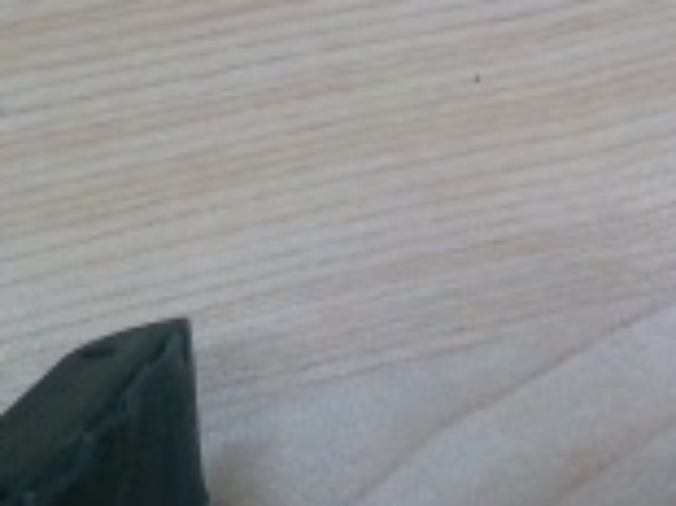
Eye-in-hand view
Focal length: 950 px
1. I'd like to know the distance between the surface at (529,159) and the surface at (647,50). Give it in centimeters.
Looks like 2.7 centimeters.
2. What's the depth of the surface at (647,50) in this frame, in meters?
About 0.136 meters.
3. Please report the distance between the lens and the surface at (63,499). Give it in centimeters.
6.6 centimeters from the camera.
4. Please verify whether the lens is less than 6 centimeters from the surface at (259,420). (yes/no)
No.
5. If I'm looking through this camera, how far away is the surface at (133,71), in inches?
Depth: 5.5 inches.
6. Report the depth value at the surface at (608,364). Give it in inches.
Looks like 4.3 inches.
